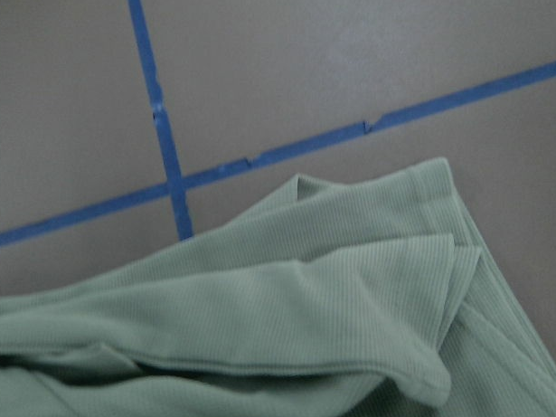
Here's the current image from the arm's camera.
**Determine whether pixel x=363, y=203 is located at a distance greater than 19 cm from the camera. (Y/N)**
Y.

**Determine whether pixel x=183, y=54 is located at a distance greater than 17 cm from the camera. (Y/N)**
Y.

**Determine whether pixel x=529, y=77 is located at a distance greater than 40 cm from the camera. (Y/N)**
N.

